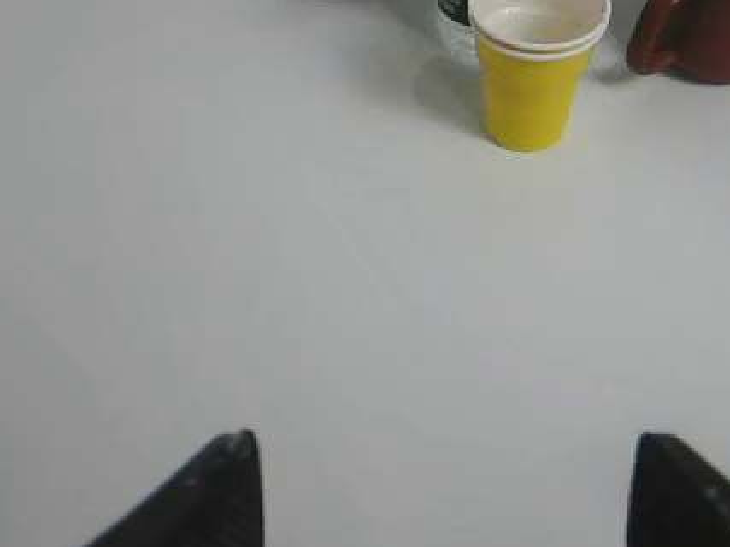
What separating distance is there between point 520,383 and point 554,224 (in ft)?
0.326

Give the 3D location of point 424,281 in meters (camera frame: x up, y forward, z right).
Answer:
(-0.004, 0.416, 0.030)

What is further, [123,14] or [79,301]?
[123,14]

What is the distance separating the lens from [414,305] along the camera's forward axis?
0.407m

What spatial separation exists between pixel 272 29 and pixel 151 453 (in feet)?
0.953

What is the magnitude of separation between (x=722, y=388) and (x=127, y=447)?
263 mm

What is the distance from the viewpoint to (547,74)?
41.7 cm

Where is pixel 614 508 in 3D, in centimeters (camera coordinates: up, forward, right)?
(-9.7, 34.1, 10.3)

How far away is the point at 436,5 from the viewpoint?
55.0 centimetres

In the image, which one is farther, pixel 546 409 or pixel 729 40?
pixel 729 40

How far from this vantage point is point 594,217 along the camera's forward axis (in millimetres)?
437

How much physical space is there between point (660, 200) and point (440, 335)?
5.85 inches

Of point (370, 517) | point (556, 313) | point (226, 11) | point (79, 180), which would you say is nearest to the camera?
point (370, 517)

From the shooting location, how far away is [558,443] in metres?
0.360

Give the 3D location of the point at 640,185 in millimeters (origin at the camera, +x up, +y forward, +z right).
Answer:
(48, 451, 150)

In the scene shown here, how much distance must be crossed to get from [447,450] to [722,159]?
238 mm

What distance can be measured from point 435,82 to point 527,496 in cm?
26.3

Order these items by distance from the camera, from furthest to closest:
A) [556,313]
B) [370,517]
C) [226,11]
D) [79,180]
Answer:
1. [226,11]
2. [79,180]
3. [556,313]
4. [370,517]

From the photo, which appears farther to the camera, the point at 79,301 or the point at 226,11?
the point at 226,11

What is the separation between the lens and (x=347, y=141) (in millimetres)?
478

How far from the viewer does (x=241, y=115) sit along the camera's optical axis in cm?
49.4

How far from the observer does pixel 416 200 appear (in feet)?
1.472

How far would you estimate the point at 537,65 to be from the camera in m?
0.412
